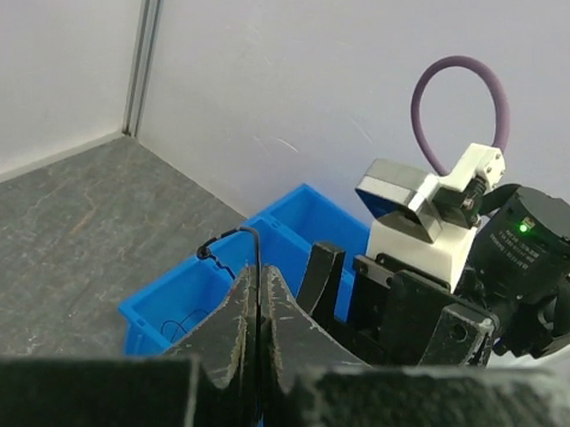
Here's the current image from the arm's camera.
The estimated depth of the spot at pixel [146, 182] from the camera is 36 in.
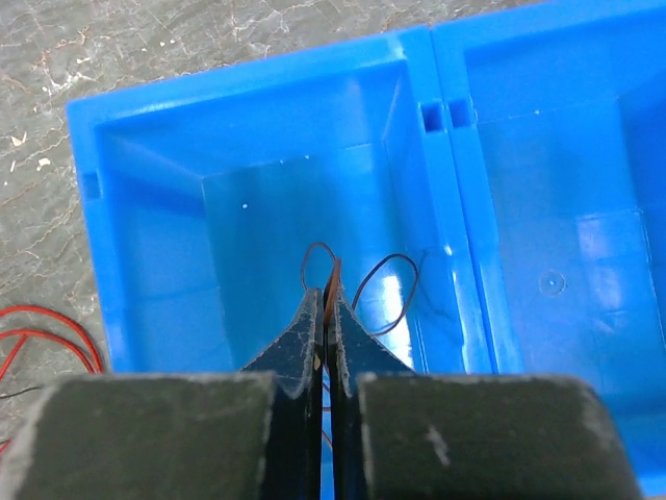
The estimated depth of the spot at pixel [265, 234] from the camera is 11 in.
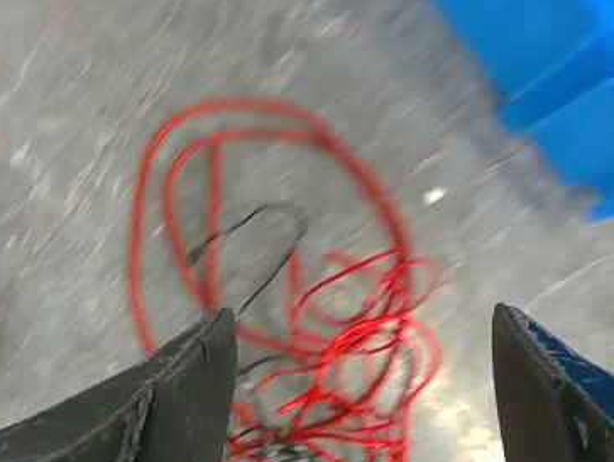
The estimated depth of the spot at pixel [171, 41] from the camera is 13 in.
